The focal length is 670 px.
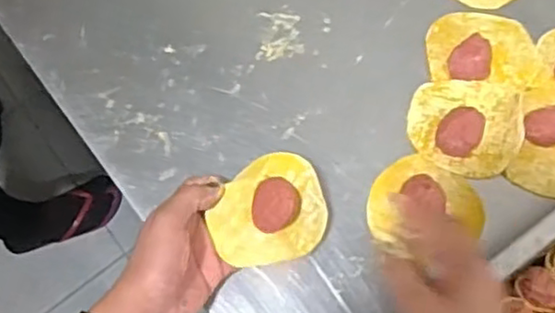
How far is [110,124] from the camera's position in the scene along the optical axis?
53.0 cm

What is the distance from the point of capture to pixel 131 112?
53.5 centimetres

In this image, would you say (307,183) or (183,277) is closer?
(183,277)

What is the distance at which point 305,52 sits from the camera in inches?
22.00

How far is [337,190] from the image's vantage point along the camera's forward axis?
527 millimetres

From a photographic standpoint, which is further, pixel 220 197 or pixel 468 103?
pixel 468 103

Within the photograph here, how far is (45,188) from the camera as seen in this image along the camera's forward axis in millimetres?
1370

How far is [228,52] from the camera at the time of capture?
55.4 cm

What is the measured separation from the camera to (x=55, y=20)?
1.821 ft

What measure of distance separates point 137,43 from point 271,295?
234 millimetres

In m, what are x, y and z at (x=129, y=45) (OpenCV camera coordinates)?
(-0.126, -0.094, 0.554)

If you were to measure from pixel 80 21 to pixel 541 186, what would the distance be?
15.63 inches

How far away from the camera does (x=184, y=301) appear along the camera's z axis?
17.76 inches

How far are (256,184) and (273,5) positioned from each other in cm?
17.5

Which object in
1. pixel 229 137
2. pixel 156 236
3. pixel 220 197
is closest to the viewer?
pixel 156 236

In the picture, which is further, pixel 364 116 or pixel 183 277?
pixel 364 116

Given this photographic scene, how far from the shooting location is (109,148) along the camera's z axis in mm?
523

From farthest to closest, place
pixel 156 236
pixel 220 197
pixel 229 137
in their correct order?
pixel 229 137 → pixel 220 197 → pixel 156 236

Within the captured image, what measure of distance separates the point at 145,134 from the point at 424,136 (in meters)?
0.221

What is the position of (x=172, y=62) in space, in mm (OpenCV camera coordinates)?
(-88, -79, 551)

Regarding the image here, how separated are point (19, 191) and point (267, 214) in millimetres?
1027

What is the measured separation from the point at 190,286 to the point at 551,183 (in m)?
0.287

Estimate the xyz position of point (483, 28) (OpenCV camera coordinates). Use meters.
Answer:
(0.171, -0.107, 0.571)
